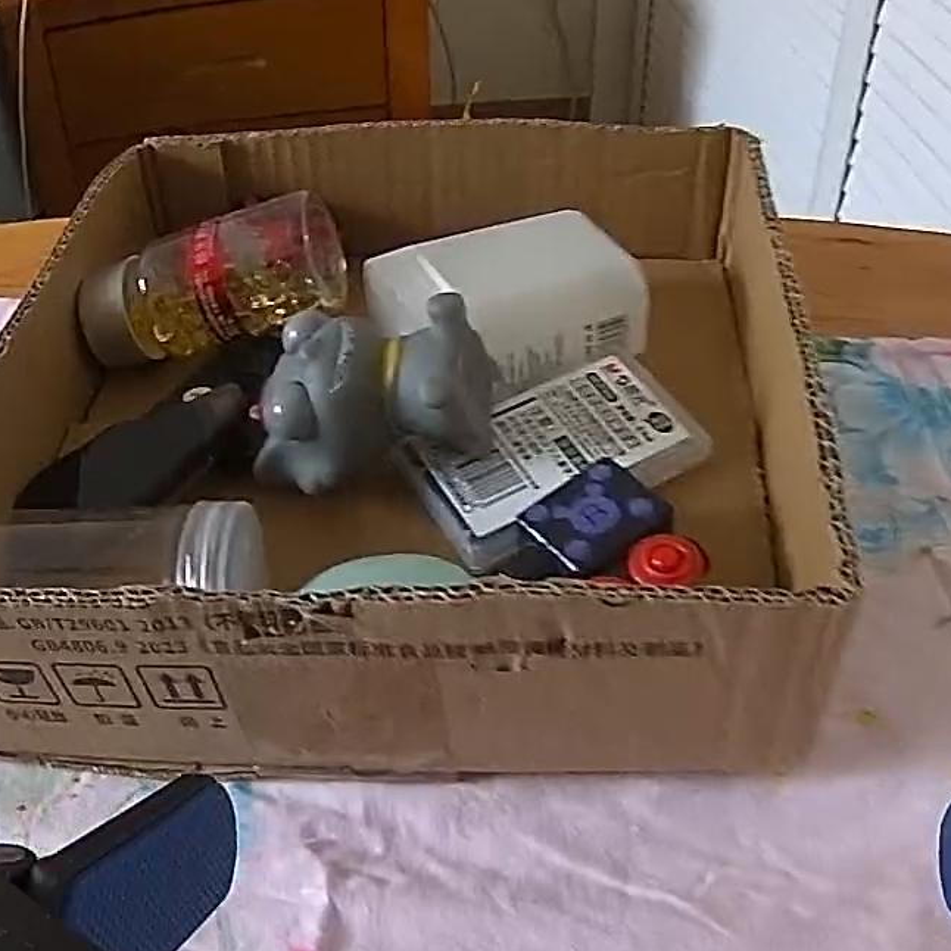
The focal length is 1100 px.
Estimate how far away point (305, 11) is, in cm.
103.5
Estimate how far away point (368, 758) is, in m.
0.282
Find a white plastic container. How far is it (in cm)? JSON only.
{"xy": [551, 289], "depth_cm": 35.9}
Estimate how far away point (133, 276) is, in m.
0.355
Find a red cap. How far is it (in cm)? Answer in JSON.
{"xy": [682, 555], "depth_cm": 29.3}
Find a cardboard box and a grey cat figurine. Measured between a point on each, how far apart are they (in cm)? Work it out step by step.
Cardboard box: at (501, 674), depth ≈ 25.5 cm
Grey cat figurine: at (346, 389), depth ≈ 31.0 cm
Difference in the image plane ≈ 9.0 cm
Depth difference = 31.0 − 25.5 = 5.5 cm
Straight-line distance = √(difference in the image plane² + depth difference²) = √(9.0² + 5.5²) = 10.5 cm
